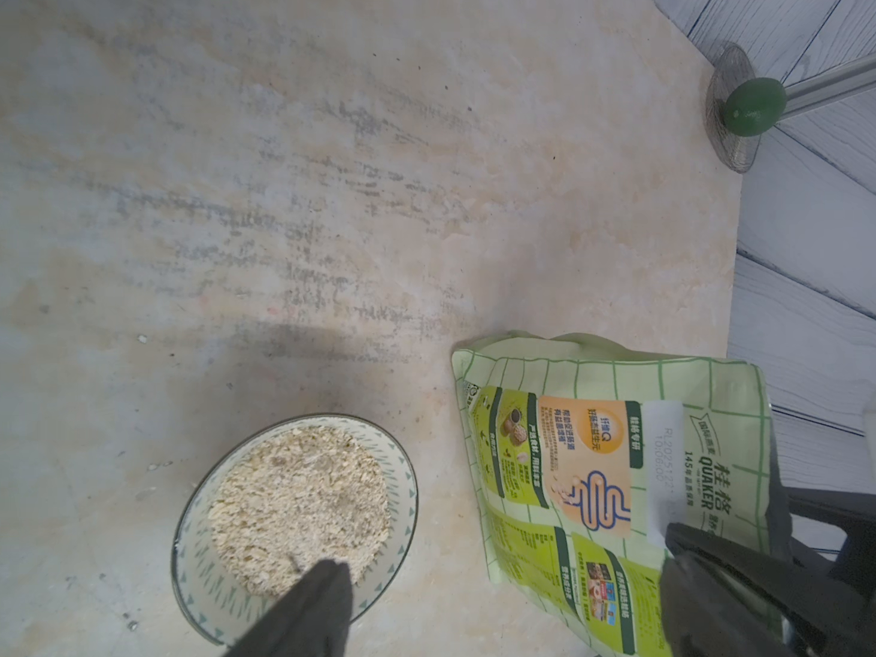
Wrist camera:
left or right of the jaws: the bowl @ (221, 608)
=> left
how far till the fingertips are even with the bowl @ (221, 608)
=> roughly 5.7 cm
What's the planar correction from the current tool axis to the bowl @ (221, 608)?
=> left by 13.2 cm and down by 10.8 cm
